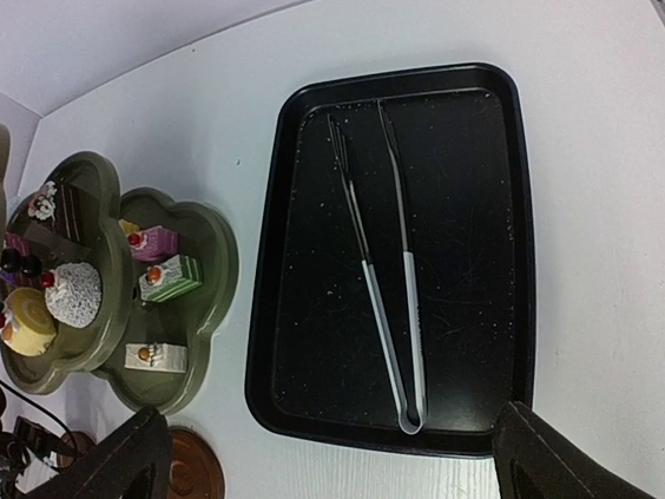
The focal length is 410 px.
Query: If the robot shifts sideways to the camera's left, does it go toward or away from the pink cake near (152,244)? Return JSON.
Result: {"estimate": "toward"}
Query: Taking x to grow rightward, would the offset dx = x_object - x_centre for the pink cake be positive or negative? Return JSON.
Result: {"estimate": "negative"}
